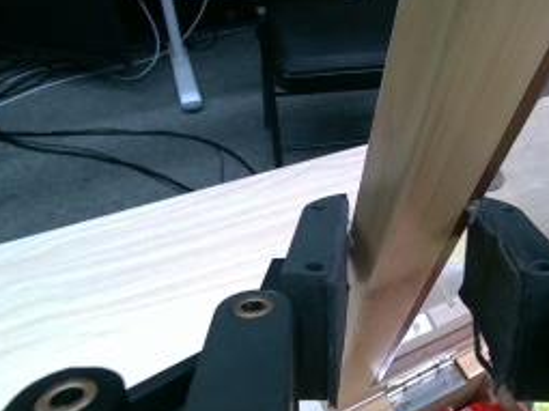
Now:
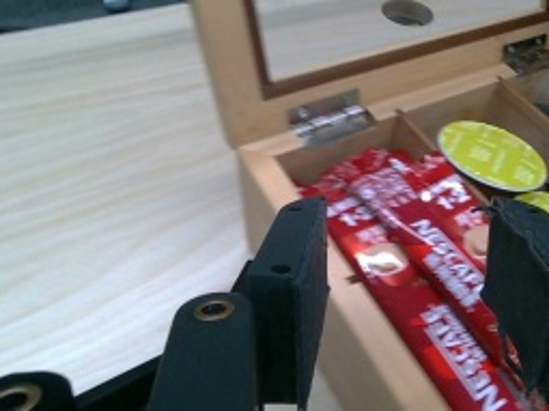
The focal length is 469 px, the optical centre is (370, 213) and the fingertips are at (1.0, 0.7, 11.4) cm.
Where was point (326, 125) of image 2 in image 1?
[416, 383]
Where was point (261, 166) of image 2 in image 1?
out of view
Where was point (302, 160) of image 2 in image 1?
out of view
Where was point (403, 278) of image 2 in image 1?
out of view
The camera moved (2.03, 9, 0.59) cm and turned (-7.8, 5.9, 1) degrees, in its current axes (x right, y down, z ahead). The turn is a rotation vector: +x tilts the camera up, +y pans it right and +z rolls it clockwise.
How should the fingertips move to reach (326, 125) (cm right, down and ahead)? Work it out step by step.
In image 1: (416, 383)
Lens distortion: small
Without the rotation = (416, 383) rotated by (7.8, -5.9, -1) degrees = (369, 313)
Disparity in y = 313 - 125 = 188 px
Pixels from centre = 313 - 213 = 100 px
Depth = (focal length * move down - pixels from centre * move ahead) / disparity = (469 * 9 - 100 * 0.59) / 188 = (4221 - 59) / 188 = 4162 / 188 = 22.1 cm
Right of the camera = (x - centre x) * depth / focal length = (326 - 370) * 22.1 / 469 = -2.1 cm
Down from the camera = (y - centre y) * depth / focal length = (125 - 213) * 22.1 / 469 = -4.1 cm
Offset = (right, down, depth) - fingertips = (-2.1, -4.1, 22.1) - (1.0, 0.7, 11.4) = (-3.1, -4.8, 10.7) cm
Would closing now pinch that exact spot? no
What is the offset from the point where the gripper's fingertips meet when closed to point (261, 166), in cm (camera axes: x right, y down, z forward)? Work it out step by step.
In image 1: out of view, so can't triangulate
Estimated depth: about 19.5 cm
Right of the camera = (x - centre x) * depth / focal length = (261 - 370) * 19.5 / 469 = -4.5 cm
Down from the camera = (y - centre y) * depth / focal length = (166 - 213) * 19.5 / 469 = -2.0 cm
Offset = (right, down, depth) - fingertips = (-4.5, -2.0, 19.5) - (1.0, 0.7, 11.4) = (-5.5, -2.7, 8.1) cm
Would closing now pinch that exact spot? no
